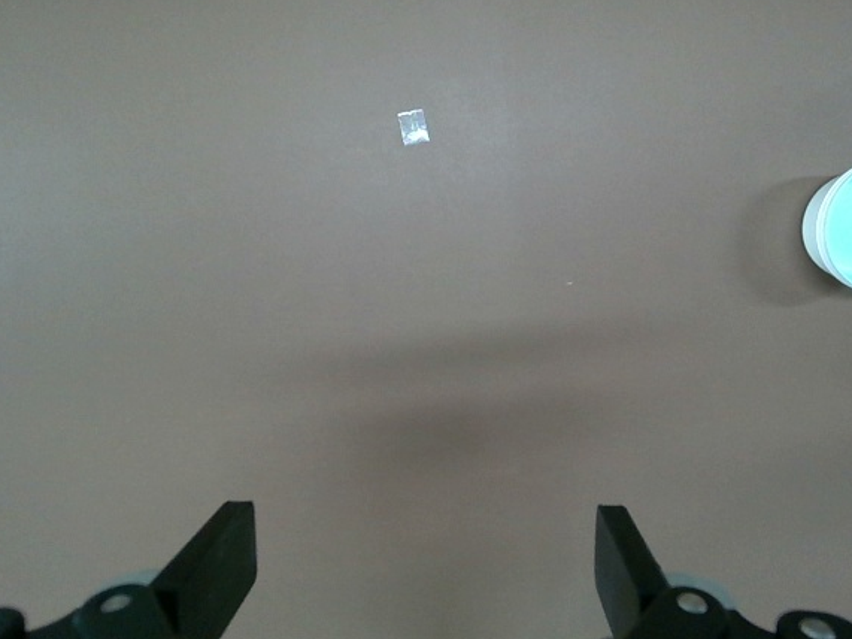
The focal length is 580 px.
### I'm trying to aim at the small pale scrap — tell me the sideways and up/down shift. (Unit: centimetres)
left by 3.6 cm / up by 18.1 cm

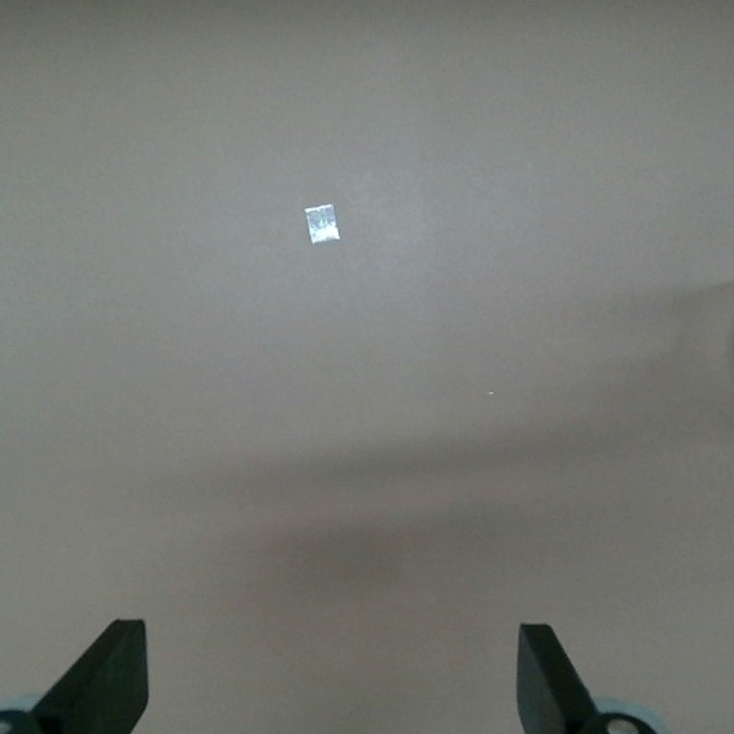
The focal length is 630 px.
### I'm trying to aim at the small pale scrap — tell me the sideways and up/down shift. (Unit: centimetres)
left by 3.3 cm / up by 17.4 cm

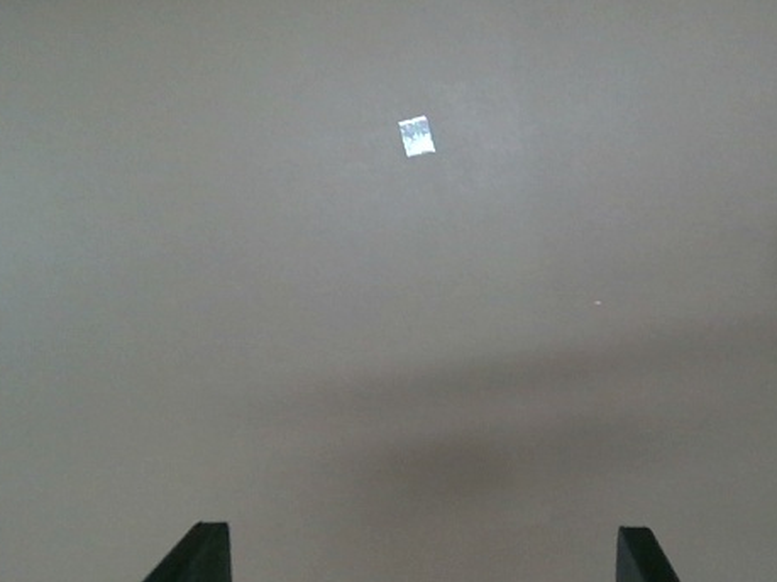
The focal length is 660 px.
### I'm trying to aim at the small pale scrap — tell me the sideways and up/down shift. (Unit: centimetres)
left by 3.4 cm / up by 16.3 cm

